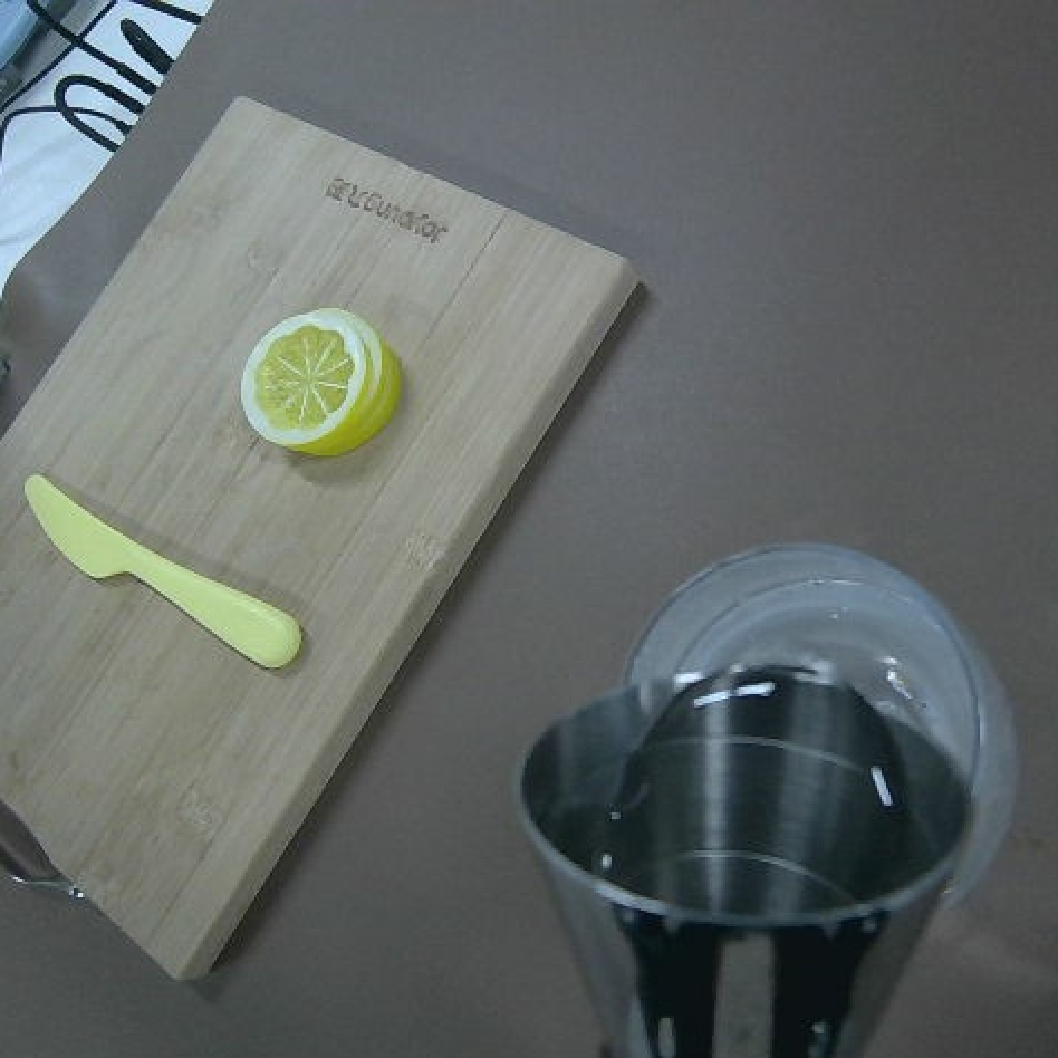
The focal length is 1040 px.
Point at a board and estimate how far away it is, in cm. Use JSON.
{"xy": [193, 668], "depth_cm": 42.3}
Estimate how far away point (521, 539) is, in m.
0.417
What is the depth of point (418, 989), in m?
0.378
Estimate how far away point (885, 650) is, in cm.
18.7
